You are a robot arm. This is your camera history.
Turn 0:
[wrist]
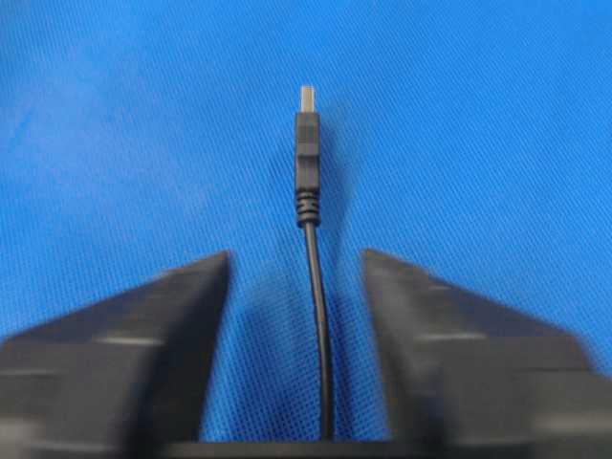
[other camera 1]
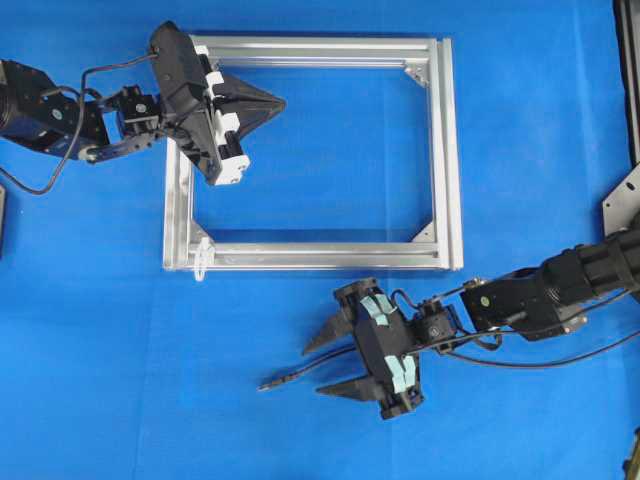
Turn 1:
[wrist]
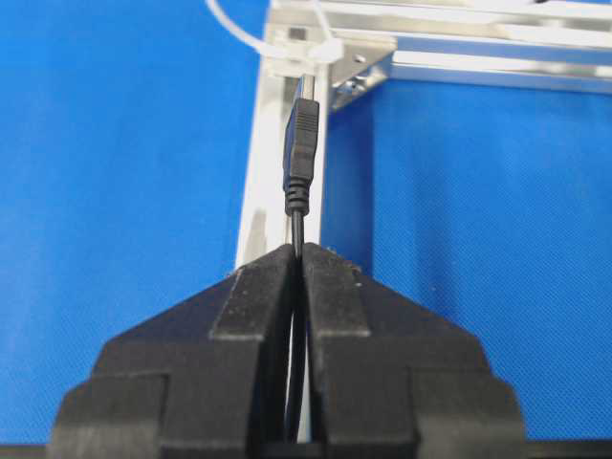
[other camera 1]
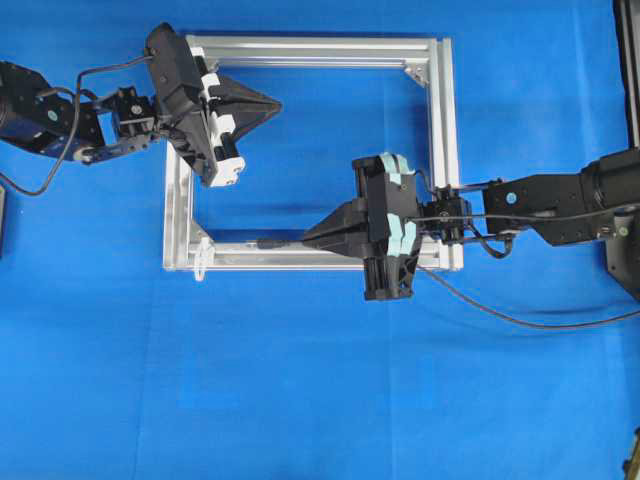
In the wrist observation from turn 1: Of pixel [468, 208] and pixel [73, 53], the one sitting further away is pixel [73, 53].
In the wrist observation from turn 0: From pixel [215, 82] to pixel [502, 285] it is 12.1 cm.
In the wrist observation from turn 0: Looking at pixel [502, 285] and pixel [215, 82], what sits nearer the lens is pixel [502, 285].
